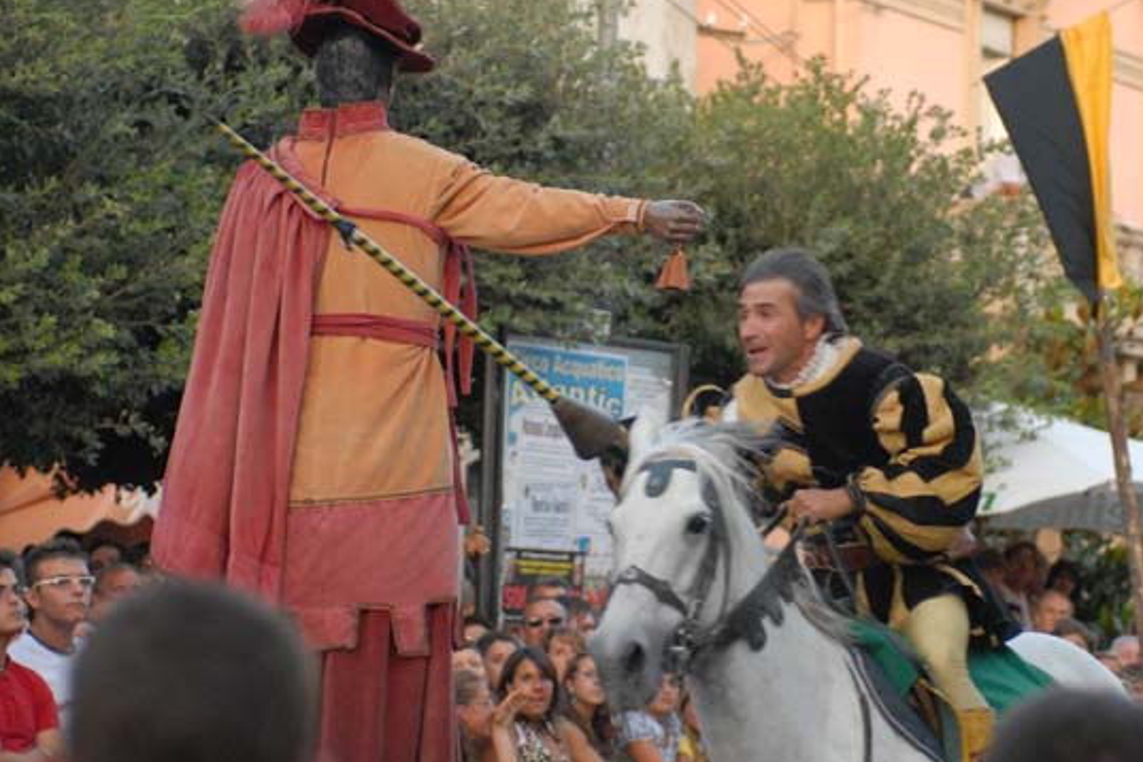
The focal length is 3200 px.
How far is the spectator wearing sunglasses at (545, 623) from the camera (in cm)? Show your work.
Endpoints: (544, 597), (544, 648)
Actual span: about 22.9 cm
Span in the image = 648 - 597 = 51 px
Depth = focal length * actual span / span in the image = 3200 * 22.9 / 51 = 1436.9 cm
